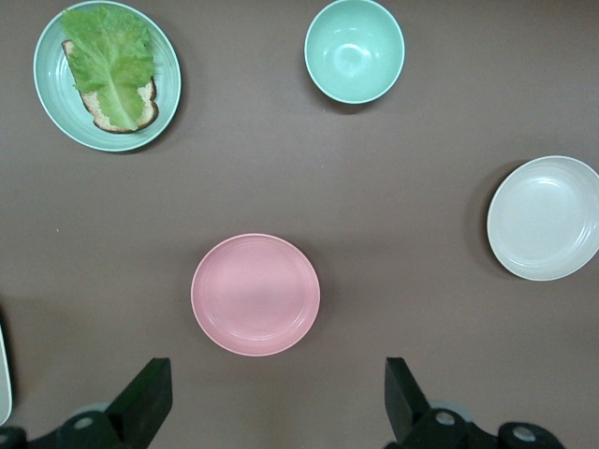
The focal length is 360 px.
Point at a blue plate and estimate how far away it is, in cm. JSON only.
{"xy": [59, 97], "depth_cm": 51.6}
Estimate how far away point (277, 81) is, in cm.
53.1
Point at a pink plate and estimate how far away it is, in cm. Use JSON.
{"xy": [255, 285], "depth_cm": 57.8}
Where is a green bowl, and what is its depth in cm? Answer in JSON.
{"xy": [354, 50], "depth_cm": 51.7}
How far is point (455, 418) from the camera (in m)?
0.10
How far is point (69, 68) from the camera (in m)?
0.51
